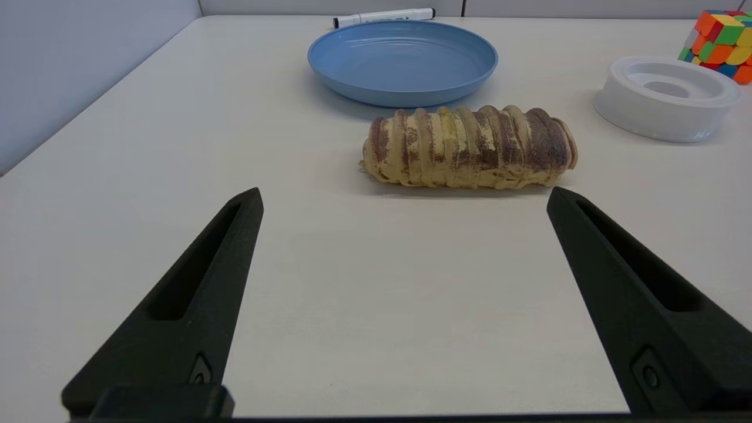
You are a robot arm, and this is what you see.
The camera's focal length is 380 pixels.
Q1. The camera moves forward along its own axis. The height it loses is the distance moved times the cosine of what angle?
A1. 48 degrees

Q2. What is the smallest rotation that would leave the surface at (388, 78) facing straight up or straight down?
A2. 1 degree

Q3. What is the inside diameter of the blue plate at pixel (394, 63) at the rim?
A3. 0.195 metres

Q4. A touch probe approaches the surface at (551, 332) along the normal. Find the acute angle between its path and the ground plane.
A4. 90 degrees

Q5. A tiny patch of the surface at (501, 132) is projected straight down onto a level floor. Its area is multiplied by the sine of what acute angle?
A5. 75 degrees

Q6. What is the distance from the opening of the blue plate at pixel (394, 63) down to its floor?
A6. 0.022 metres

